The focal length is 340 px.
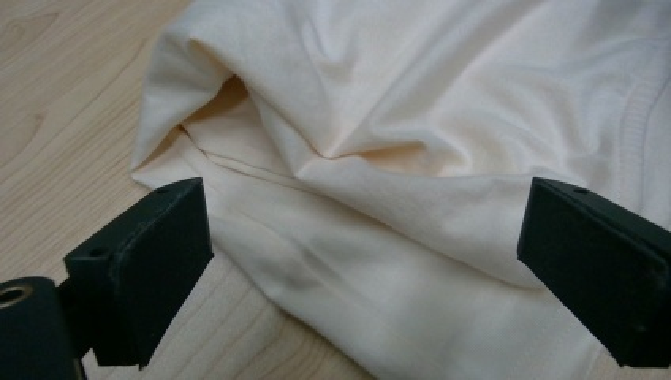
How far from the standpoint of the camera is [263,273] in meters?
0.131

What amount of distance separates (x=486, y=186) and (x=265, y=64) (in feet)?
0.289

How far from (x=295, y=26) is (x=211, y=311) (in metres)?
0.114

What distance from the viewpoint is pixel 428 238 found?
120mm

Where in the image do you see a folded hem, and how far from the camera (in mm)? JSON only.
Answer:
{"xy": [239, 159], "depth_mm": 150}

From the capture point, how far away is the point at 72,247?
139 millimetres

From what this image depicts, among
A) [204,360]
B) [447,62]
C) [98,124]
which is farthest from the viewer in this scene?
[98,124]

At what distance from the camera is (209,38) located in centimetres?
11.6

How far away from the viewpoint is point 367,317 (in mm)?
123

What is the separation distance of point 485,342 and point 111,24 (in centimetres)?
24.7

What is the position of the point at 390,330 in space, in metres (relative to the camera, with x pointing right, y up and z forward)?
(0.020, -0.050, 0.121)

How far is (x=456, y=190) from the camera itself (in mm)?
117

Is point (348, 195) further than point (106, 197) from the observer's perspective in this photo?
No

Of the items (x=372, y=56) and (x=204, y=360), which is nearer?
(x=204, y=360)

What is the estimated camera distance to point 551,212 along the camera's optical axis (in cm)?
7.7

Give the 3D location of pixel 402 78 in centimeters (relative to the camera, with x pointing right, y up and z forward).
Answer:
(2.8, 4.5, 13.8)

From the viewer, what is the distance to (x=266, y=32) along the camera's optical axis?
125 mm

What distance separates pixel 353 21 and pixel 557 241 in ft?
0.412
